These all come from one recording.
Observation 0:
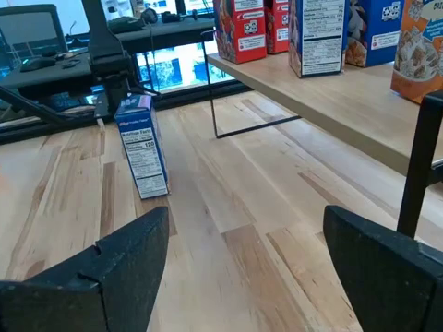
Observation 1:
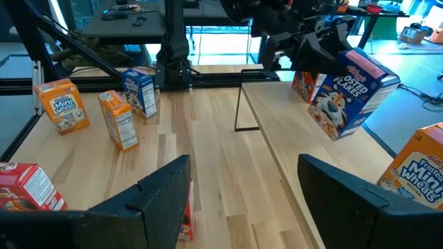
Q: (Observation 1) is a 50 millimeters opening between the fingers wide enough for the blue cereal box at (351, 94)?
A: No.
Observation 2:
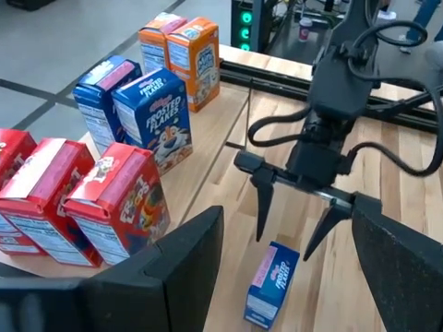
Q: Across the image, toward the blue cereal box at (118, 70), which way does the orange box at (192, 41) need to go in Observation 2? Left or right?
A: left
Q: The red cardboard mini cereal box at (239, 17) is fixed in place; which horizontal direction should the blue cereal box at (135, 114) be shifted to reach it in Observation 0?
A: right
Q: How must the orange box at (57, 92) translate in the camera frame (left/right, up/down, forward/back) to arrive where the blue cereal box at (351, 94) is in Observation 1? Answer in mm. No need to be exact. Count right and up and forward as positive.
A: 556, -31, -202
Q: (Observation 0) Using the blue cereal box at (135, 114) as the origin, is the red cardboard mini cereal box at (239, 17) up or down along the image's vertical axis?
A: up
